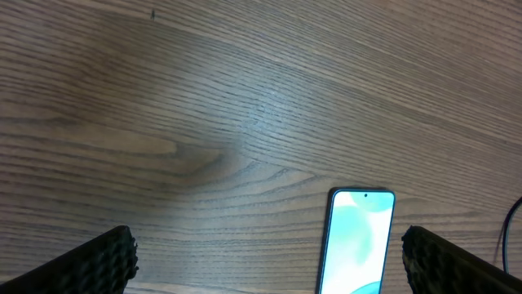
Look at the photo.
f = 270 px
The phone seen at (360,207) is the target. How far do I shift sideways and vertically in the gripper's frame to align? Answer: Right 0.099 m, down 0.099 m
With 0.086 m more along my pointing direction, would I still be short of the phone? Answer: Yes
